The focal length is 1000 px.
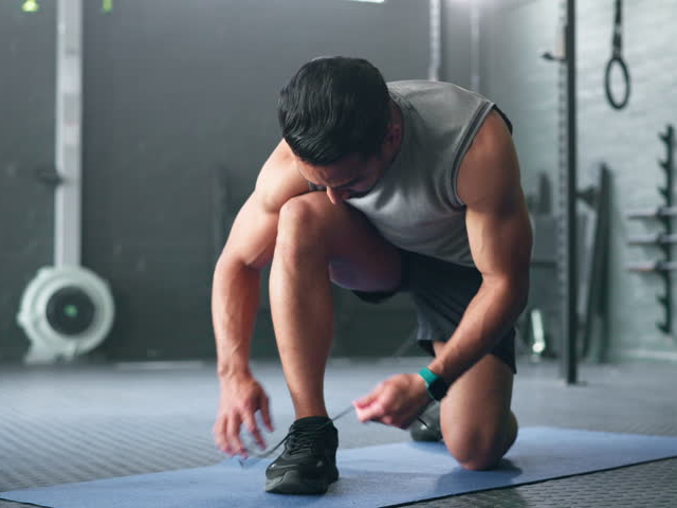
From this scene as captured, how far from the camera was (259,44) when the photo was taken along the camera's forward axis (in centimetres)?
621

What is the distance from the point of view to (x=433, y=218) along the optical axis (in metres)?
1.75

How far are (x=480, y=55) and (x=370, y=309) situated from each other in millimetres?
1939

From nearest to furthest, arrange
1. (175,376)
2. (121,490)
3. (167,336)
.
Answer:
(121,490)
(175,376)
(167,336)

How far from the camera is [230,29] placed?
616 centimetres

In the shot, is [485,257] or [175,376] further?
[175,376]

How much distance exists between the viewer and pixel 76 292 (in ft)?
18.1

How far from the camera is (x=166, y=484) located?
1.81 m

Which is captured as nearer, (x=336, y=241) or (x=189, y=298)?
(x=336, y=241)

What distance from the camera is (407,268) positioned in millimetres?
2097

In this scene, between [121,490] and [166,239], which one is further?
[166,239]

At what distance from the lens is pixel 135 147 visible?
5.97 m

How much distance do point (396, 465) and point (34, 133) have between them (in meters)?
4.36

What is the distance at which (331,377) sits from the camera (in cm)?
473

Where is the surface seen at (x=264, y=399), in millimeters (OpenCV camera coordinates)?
(-120, 237, 1638)

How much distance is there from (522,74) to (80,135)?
2.79 meters

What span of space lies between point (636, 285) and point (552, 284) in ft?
1.79

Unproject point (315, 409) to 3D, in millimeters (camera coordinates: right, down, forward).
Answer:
(-39, 266, 1715)

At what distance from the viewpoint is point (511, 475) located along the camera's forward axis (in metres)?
1.90

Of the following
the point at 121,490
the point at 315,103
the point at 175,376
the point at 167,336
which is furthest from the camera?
the point at 167,336

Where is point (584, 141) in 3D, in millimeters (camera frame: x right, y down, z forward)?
(1497, -687, 6011)

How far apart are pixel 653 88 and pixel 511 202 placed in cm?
424

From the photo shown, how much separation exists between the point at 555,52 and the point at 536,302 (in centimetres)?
222
